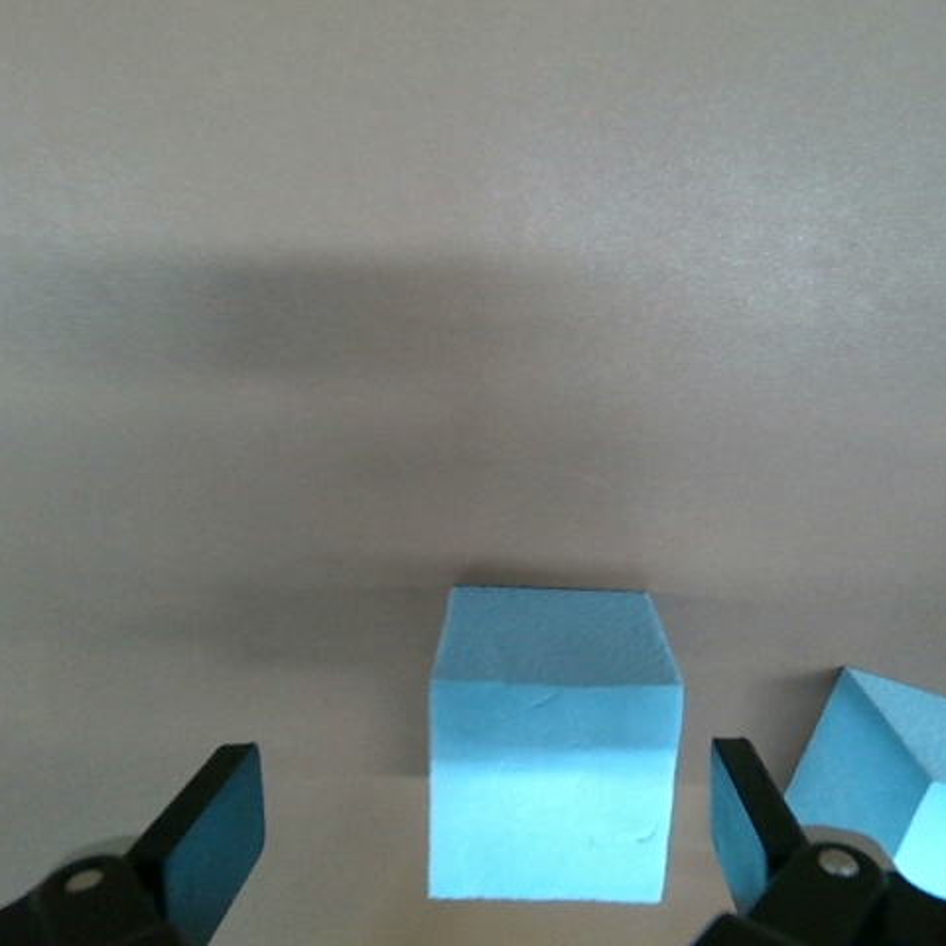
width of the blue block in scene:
2.3 in
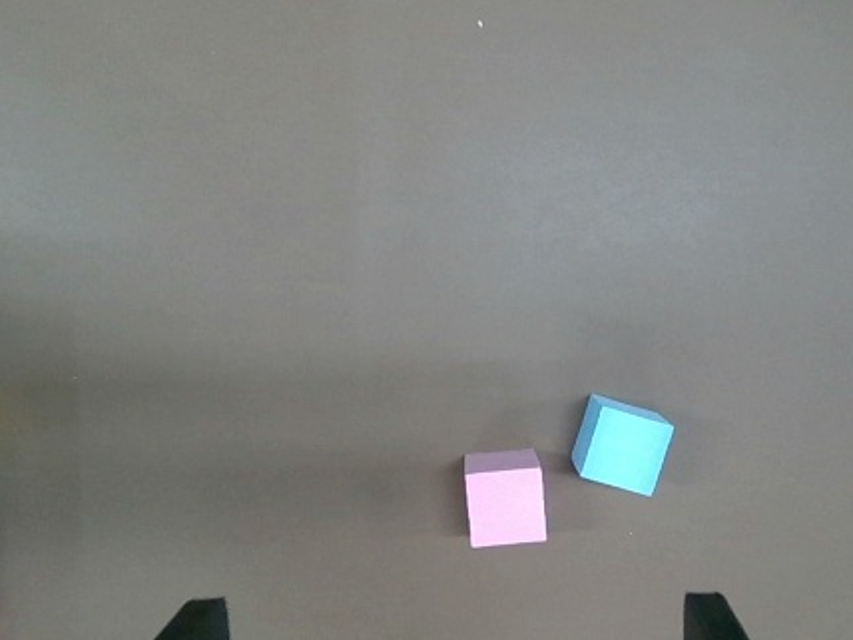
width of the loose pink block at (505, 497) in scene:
2.3 in
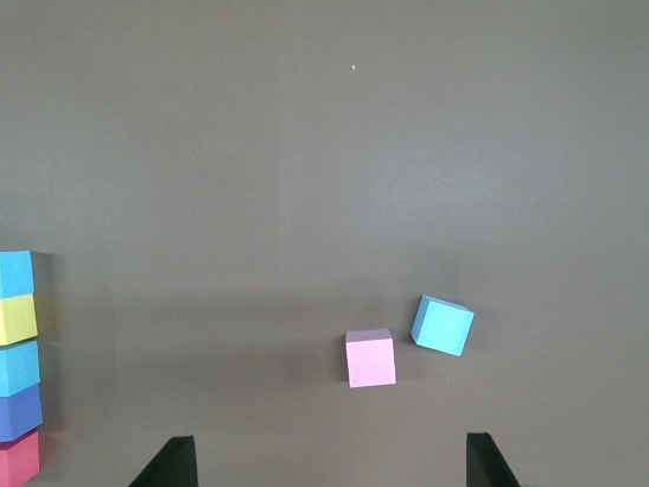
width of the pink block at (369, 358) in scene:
2.4 in
